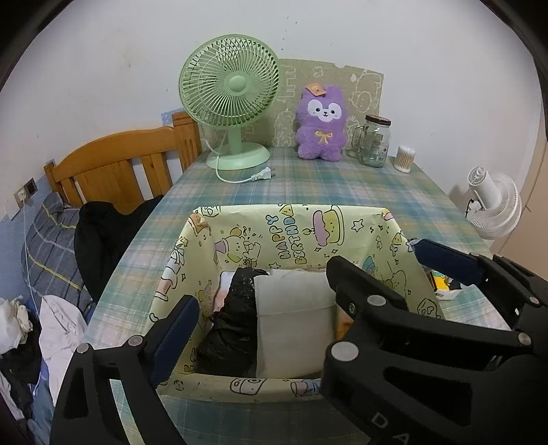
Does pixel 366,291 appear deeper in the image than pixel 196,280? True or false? False.
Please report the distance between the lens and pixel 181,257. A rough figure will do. 153mm.
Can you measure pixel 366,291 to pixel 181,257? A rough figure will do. 133mm.
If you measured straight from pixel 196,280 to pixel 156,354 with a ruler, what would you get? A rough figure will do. 113mm.
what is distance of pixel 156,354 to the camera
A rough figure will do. 62mm.
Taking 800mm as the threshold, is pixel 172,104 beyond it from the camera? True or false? False.
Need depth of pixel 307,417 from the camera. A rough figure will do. 136mm.
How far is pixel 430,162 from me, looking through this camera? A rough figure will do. 595mm.
